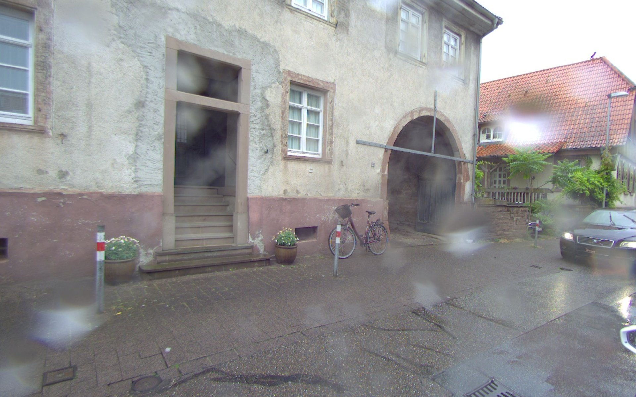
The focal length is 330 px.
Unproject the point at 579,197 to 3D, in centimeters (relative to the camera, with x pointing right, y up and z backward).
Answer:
(1218, 17, -1535)

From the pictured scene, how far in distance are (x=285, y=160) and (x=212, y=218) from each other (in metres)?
1.85

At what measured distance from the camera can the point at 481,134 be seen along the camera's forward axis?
837 inches

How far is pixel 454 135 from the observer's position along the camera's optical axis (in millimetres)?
10464

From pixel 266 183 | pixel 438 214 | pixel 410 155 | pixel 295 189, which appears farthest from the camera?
pixel 410 155

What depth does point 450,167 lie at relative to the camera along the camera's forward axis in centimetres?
1108

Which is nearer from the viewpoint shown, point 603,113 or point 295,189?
point 295,189

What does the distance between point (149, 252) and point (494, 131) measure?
2130cm

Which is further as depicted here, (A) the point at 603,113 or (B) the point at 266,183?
(A) the point at 603,113

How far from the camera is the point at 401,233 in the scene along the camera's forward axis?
11133 mm

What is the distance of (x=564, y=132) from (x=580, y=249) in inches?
493

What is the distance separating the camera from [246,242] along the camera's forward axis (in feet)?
20.4

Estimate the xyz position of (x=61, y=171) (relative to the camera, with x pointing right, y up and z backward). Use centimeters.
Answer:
(-360, 39, -452)

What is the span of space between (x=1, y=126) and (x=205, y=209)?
10.9 ft

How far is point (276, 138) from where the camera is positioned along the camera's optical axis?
652cm

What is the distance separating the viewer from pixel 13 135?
13.9 feet

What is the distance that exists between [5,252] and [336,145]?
581cm

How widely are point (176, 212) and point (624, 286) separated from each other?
33.4ft

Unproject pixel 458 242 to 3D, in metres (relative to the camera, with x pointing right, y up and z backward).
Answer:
(4.43, -1.27, -10.48)

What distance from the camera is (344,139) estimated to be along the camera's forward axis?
25.1 feet

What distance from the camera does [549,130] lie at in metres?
18.6

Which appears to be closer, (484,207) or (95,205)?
(95,205)

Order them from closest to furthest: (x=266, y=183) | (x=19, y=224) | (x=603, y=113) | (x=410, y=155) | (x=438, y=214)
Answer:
(x=19, y=224) < (x=266, y=183) < (x=438, y=214) < (x=410, y=155) < (x=603, y=113)
